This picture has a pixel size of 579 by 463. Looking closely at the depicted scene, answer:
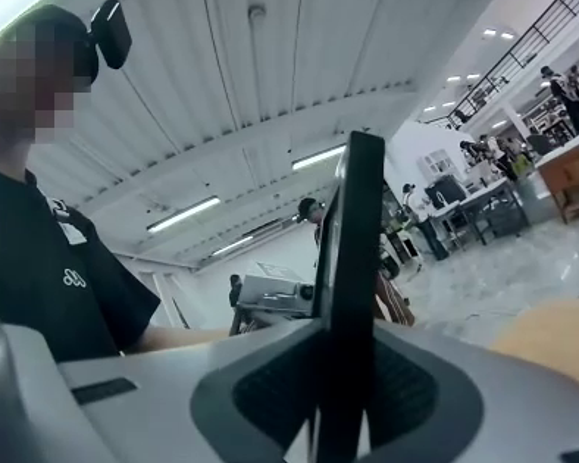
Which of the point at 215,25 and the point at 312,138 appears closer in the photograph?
the point at 215,25

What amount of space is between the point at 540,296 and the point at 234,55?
3006 mm

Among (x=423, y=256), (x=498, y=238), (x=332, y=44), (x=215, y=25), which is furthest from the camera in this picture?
(x=423, y=256)

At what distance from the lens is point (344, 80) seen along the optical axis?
2242 millimetres

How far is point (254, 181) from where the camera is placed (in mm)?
3731

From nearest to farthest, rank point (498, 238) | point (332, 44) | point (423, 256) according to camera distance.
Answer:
point (332, 44) < point (498, 238) < point (423, 256)

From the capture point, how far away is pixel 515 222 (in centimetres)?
203.0

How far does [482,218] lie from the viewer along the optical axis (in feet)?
8.461

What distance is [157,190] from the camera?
2.752 m

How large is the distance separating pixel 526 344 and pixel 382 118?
150.16 inches

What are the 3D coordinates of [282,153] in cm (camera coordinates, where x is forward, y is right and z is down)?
(329.2, -12.6, -117.7)

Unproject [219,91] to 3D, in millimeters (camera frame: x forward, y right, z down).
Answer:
(1844, -691, -1254)

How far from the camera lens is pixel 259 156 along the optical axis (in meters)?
3.102

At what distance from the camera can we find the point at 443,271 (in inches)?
107.52

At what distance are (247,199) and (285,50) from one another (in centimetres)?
269.4

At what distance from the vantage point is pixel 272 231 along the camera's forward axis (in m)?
4.517

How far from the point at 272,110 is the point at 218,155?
78.7 centimetres

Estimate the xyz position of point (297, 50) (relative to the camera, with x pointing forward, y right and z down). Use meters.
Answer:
(1.680, -0.002, -1.639)

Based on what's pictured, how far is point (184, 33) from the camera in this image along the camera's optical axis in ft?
3.952

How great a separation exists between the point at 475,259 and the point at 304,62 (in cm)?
316.3

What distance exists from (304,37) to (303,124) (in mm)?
1062

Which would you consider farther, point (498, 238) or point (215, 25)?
point (498, 238)
